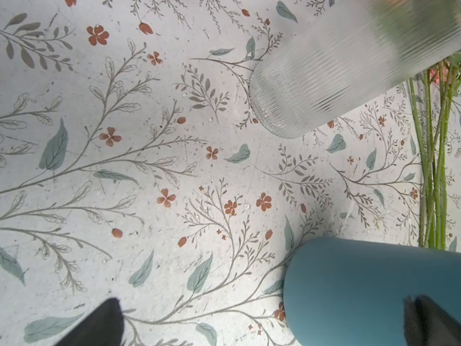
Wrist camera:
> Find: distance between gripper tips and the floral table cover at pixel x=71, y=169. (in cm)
18.5
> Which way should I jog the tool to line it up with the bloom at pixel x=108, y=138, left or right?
left
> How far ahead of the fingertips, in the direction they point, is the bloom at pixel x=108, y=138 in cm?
14.5
